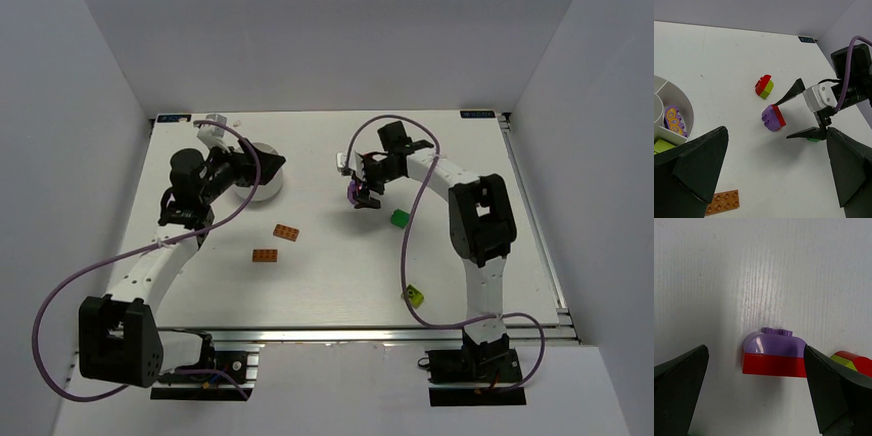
1. How far do the arm's fingertips sit from the round white dish located at (688, 118)?
21.4 centimetres
2. Compared with the jaws, is the lime-green brick located at (661, 145) on the left or the right?
left
3. How far in front of the end effector tip, along its axis, is the lime-green brick located at (661, 145)?
4.6 centimetres
